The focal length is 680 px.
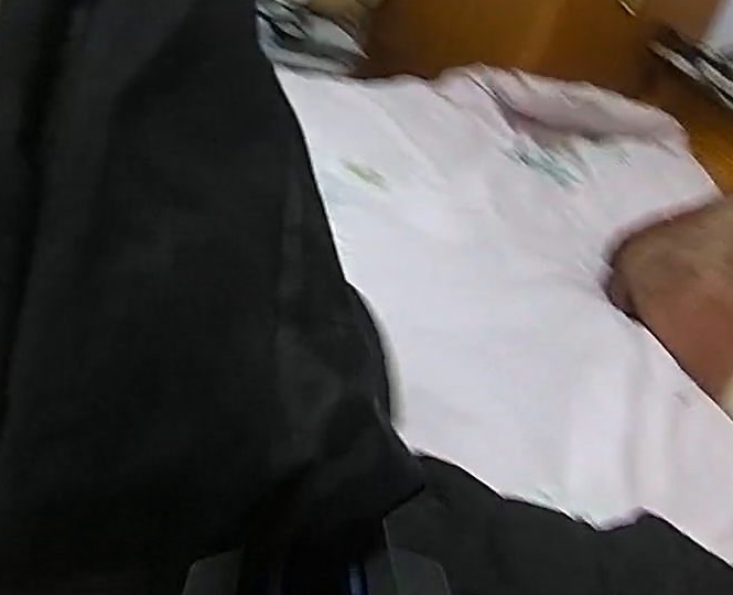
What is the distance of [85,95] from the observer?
0.282 feet

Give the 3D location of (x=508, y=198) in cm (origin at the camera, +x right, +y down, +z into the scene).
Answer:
(22.2, -15.4, 103.4)

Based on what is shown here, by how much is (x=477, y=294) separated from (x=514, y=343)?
0.08 m

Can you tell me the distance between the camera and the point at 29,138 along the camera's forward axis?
9.0 cm

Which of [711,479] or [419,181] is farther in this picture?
[419,181]

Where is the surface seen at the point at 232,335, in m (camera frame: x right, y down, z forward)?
(-0.019, 0.005, 0.094)

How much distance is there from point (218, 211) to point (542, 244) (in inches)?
34.94

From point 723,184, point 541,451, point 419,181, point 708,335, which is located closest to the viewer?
point 541,451

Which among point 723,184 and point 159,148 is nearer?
point 159,148

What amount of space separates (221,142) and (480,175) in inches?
39.66

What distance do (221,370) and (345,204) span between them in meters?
0.70

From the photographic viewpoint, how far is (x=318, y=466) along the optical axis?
9.7cm

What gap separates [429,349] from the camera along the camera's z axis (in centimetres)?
60.7

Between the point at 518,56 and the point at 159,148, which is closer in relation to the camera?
the point at 159,148

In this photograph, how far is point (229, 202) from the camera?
97 millimetres

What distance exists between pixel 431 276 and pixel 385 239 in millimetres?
70

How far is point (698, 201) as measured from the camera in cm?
115.5

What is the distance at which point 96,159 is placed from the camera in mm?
86

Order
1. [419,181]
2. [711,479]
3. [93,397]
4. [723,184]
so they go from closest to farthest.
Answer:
[93,397], [711,479], [419,181], [723,184]

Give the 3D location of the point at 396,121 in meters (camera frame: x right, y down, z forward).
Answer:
(0.054, -0.302, 1.141)

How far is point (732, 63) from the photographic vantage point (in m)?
1.41

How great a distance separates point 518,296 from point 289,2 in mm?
1146

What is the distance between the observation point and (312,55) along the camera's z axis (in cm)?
160.6
